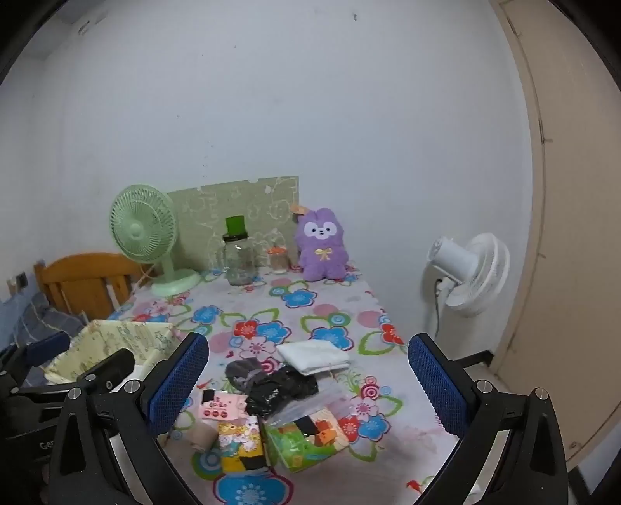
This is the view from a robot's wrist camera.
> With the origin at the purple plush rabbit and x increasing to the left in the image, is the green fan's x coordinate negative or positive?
positive
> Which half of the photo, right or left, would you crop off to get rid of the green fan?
left
